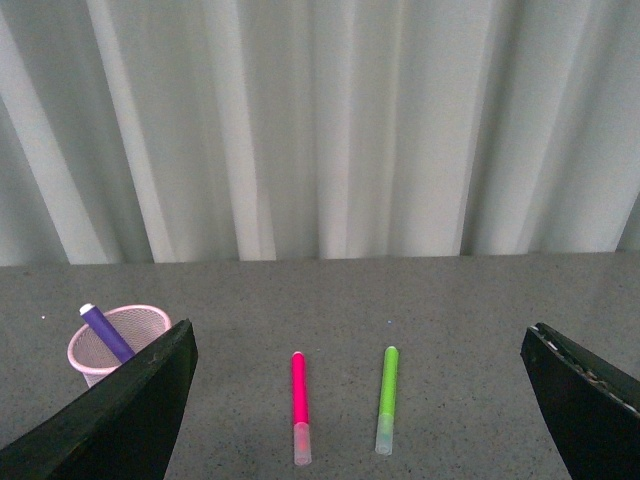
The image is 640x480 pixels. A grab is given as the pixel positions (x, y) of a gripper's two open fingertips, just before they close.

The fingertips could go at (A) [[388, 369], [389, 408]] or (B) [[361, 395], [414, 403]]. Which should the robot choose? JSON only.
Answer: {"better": "B", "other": "too_narrow"}

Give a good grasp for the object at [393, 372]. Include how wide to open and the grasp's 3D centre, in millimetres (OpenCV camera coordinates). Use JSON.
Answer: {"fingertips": [[371, 390], [405, 395]], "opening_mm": 36, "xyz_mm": [74, 160, 428]}

